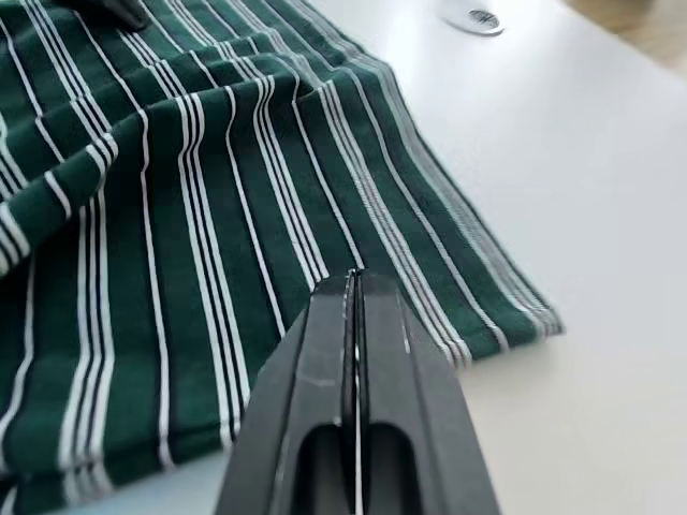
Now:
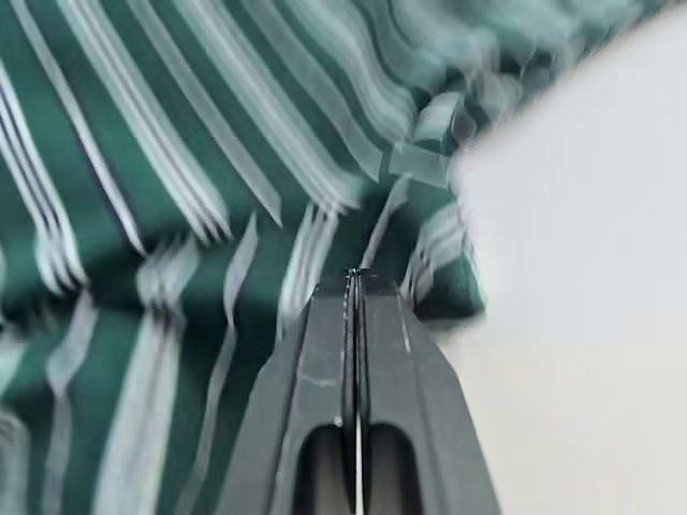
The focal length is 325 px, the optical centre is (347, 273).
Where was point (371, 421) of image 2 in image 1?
on the gripper
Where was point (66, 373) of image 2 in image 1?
out of view
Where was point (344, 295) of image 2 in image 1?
on the gripper
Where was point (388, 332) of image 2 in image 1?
on the gripper
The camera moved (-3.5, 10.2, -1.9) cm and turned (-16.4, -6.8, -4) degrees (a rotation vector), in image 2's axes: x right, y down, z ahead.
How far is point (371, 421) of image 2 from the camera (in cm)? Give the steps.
In image 1: it moves with the camera, so can't triangulate
Estimated depth ≈ 5.1 cm
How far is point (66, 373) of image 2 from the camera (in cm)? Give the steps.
In image 1: out of view, so can't triangulate
Estimated depth ≈ 8.9 cm
